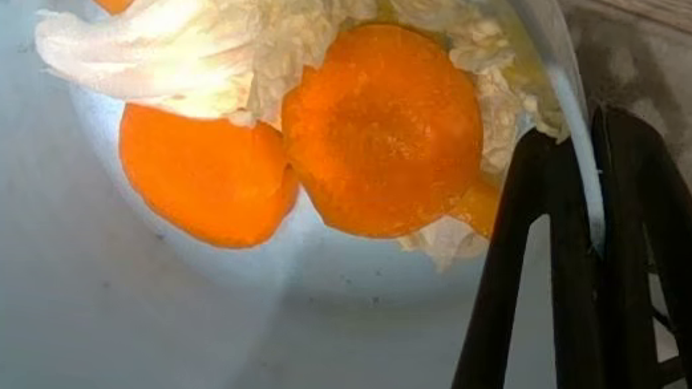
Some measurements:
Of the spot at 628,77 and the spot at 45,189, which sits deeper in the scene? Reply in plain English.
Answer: My answer is the spot at 628,77.
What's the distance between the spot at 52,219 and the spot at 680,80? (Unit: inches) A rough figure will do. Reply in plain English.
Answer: I get 25 inches.
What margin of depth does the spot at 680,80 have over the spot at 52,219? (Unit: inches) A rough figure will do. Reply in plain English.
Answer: The spot at 680,80 sits 21 inches further back.
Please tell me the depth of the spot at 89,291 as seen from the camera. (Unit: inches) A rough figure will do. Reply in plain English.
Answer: The spot at 89,291 sits about 7 inches away.
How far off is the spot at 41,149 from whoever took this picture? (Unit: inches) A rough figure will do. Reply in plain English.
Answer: Roughly 7 inches.
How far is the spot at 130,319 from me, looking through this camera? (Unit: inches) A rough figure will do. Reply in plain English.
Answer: About 7 inches.
